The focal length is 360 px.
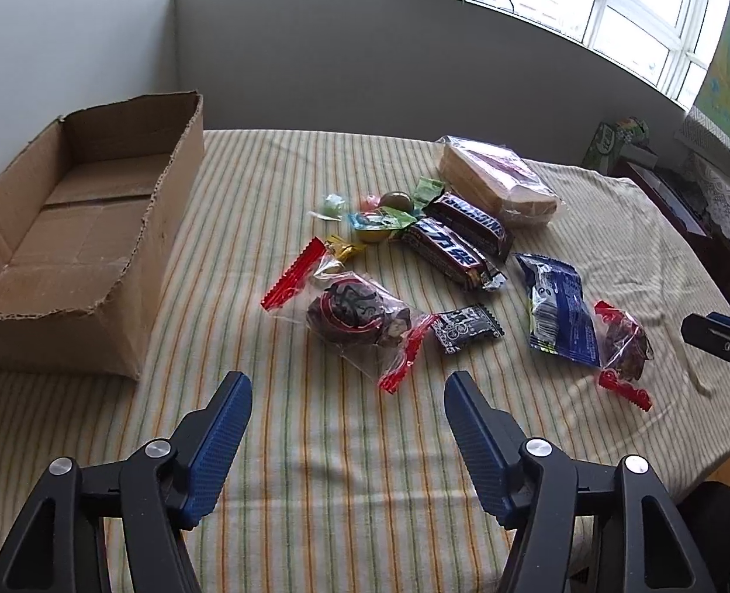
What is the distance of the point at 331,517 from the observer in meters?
0.136

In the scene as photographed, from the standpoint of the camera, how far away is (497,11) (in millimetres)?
564

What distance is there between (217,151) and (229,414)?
0.306 meters

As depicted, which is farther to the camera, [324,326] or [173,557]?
[324,326]

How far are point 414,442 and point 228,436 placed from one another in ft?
0.354

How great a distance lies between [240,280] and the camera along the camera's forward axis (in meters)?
0.217

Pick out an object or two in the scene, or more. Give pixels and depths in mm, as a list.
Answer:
- small black sweet (466, 330): 204 mm
- bagged sandwich (495, 180): 286 mm
- blue packet (559, 313): 218 mm
- empty cardboard box (56, 239): 203 mm

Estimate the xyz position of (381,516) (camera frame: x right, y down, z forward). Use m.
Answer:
(0.009, 0.098, 0.139)

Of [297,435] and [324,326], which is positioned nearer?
[297,435]

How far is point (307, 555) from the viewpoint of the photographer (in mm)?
123

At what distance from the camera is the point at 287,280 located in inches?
7.63

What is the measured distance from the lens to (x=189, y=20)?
509 mm

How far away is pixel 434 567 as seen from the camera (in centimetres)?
12.5

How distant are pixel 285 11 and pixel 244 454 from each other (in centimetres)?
75.9

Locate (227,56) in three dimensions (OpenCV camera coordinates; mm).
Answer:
(-286, -504, 593)

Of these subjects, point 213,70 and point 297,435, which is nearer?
point 297,435

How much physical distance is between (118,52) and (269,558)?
0.622 metres

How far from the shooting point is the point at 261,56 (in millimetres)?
607
